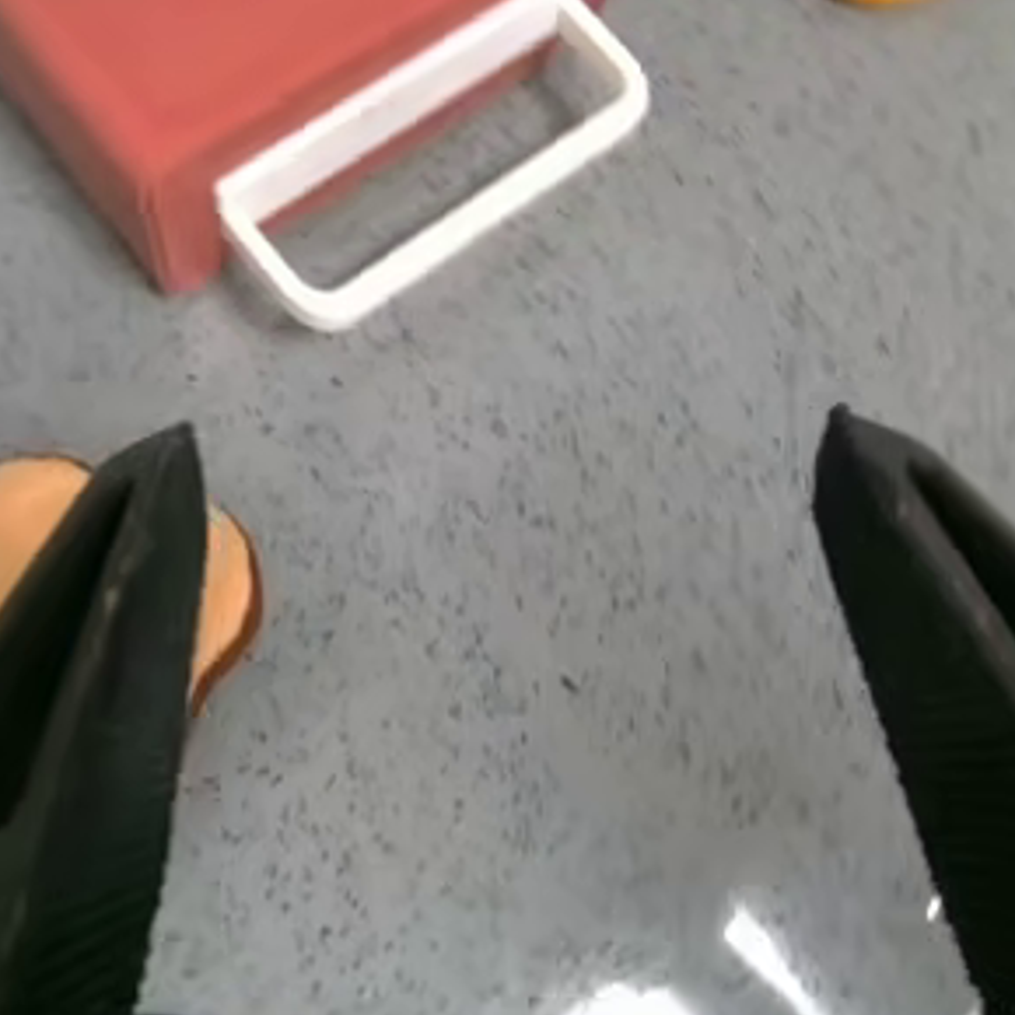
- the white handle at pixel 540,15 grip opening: 5.8 centimeters
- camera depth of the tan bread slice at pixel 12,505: 34.2 centimeters
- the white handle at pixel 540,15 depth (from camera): 38.2 centimeters
